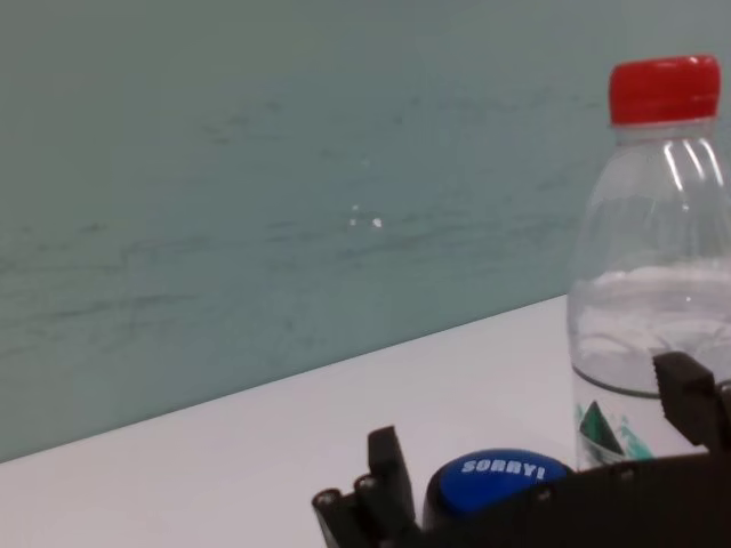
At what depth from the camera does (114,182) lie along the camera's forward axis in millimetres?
539

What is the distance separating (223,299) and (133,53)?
0.209 metres

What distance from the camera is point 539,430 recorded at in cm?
48.5

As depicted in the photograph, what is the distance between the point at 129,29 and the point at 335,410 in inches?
13.20

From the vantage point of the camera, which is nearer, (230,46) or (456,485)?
(456,485)

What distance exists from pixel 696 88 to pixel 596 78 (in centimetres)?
61.4

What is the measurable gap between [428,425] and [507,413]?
0.060 meters

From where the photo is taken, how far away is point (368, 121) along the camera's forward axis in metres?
0.639

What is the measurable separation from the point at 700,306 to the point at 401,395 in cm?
38.4

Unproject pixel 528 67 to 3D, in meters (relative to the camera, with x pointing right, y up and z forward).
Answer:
(0.161, 0.229, 0.721)

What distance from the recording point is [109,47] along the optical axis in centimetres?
52.0

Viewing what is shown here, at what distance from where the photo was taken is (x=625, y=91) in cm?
20.9

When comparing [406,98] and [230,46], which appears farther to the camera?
[406,98]

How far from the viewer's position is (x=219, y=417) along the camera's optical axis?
0.575m

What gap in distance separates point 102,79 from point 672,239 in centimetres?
45.2

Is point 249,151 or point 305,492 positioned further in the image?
point 249,151

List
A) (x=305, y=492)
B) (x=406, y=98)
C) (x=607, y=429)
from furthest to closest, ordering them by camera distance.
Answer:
(x=406, y=98) → (x=305, y=492) → (x=607, y=429)

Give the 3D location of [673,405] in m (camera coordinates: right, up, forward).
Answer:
(0.083, -0.033, 0.193)

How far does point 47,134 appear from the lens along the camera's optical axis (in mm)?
510

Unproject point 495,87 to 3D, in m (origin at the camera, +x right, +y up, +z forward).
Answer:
(0.124, 0.204, 0.705)

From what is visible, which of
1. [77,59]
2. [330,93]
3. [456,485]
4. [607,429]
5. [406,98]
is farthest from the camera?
[406,98]

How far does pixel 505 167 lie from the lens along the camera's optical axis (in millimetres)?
729

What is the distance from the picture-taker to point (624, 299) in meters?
0.218
